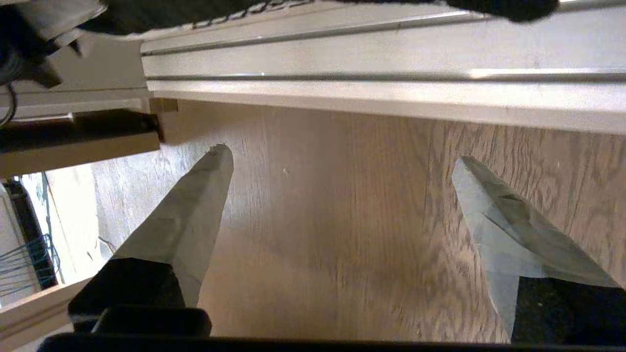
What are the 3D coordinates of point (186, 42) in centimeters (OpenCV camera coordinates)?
(-20.1, -21.0, 48.9)

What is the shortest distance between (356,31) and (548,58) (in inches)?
6.34

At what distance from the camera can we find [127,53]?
21.84 inches

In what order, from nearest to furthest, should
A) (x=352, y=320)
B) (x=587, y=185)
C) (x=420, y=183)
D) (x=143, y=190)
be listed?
(x=587, y=185) < (x=420, y=183) < (x=352, y=320) < (x=143, y=190)

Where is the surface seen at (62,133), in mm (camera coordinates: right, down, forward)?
(-497, -86, 615)

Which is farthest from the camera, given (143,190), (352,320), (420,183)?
(143,190)

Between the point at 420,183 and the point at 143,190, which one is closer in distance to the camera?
the point at 420,183

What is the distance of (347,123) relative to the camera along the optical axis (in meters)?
0.421

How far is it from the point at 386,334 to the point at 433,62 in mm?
387

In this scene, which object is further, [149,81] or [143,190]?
[143,190]

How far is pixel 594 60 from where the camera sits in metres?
0.203

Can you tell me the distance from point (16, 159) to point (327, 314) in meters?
0.620

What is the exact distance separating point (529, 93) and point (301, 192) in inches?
13.53

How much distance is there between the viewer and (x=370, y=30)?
29.4cm

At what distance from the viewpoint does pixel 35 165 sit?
1.915 feet

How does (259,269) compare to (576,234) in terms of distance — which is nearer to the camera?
(576,234)

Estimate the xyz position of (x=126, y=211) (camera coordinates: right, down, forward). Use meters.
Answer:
(-0.670, 0.124, 1.115)

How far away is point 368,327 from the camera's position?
485 millimetres

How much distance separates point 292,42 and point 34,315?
164.8 cm

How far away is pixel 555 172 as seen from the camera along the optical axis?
0.942 feet

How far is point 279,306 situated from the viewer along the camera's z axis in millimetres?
629

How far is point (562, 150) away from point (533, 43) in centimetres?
11.6

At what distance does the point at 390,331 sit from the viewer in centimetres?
45.9
